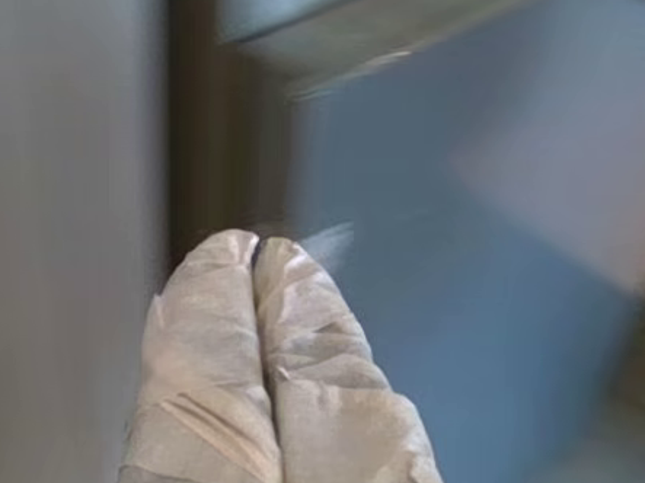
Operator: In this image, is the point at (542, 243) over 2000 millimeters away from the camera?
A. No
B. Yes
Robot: A.
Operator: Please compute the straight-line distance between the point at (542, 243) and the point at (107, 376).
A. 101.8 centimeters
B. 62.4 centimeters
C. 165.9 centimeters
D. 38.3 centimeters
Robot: D.
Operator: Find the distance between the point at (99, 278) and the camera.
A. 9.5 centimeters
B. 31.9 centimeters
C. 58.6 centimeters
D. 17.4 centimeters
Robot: C.
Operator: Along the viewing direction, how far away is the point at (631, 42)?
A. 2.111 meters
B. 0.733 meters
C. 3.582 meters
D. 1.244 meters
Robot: B.
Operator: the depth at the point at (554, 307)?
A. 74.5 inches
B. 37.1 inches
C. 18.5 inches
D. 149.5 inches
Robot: B.
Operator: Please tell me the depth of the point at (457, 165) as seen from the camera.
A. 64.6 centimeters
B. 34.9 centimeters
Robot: A.
